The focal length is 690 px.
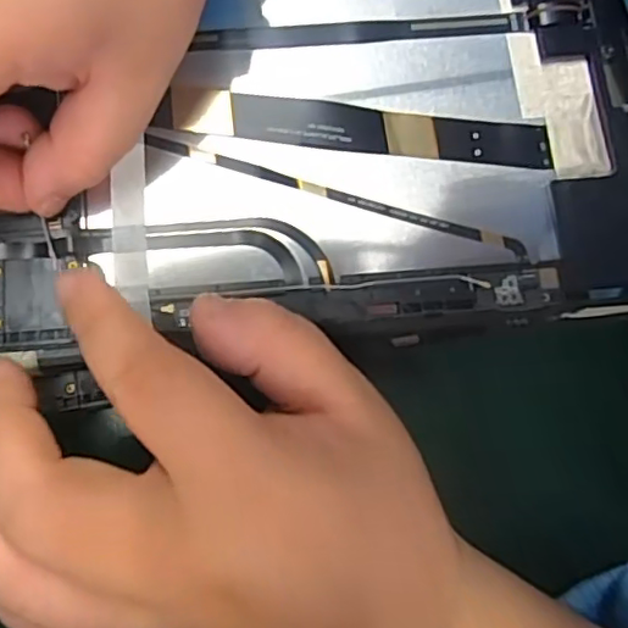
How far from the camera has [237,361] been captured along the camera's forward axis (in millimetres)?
172

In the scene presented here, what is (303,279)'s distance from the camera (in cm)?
19.4

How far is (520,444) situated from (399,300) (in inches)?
4.69

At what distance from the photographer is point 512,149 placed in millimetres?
209

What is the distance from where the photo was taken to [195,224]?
0.629ft

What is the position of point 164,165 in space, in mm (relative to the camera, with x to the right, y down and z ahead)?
(-44, -44, 192)

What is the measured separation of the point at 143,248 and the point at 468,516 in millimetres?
165

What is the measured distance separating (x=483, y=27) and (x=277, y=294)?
0.105m

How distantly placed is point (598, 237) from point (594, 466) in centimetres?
10.9

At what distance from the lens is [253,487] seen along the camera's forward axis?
0.149 meters

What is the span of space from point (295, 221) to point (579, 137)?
0.087 meters

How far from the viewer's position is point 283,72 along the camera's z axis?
7.88 inches

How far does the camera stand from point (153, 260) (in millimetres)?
188

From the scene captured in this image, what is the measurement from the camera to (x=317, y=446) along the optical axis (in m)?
0.164

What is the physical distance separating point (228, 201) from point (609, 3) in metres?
0.131

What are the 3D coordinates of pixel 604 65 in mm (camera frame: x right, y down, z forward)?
(85, -76, 213)

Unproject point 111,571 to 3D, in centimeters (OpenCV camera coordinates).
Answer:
(-4.3, 5.2, 14.8)

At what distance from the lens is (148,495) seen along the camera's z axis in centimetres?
15.0
